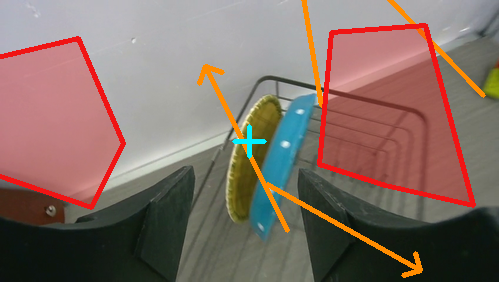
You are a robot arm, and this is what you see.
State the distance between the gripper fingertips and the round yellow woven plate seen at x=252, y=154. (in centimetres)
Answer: 14.3
